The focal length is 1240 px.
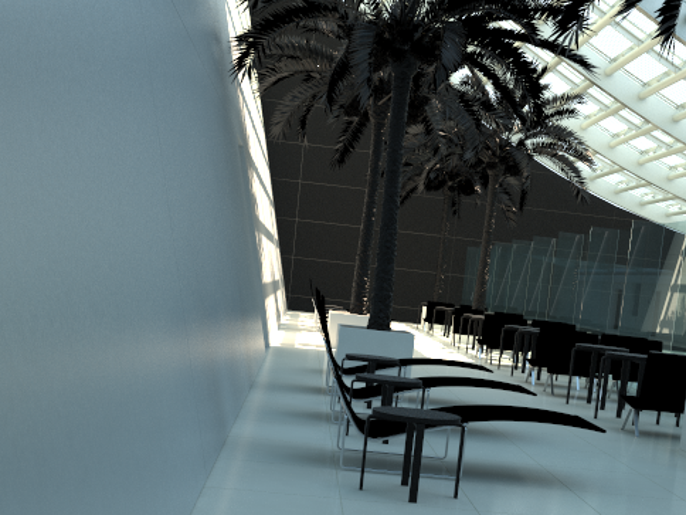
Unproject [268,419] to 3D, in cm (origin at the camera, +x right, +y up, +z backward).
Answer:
(-65, -141, -1077)

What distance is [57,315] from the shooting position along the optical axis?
3.74 metres

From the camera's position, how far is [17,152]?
11.6 ft

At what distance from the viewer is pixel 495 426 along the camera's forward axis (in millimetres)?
12022

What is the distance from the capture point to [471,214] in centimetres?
4163

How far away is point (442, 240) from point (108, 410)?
34318 mm

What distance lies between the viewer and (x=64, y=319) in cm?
383

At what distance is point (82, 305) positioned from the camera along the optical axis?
4176 mm

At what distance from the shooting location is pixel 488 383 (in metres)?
11.3

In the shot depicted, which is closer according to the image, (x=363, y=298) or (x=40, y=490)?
(x=40, y=490)

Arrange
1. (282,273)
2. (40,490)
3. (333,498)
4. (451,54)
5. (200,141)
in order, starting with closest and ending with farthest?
(40,490) → (333,498) → (200,141) → (451,54) → (282,273)

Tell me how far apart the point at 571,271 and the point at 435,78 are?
420 inches

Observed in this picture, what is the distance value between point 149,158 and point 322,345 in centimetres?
1633

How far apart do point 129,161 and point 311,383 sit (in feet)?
29.5

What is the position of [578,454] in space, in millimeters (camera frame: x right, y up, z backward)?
(2029, -1682, -10422)

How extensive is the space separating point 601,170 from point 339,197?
8565 mm

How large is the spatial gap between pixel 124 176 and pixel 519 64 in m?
11.6

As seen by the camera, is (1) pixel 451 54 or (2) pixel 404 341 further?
(2) pixel 404 341

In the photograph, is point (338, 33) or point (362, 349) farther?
point (338, 33)

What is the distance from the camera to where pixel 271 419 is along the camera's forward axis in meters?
10.8

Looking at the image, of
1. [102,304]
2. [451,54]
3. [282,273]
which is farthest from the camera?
[282,273]

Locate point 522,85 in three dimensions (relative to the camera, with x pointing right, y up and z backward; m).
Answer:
(2.38, 2.24, -16.75)

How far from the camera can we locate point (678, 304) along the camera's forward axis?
53.7 ft
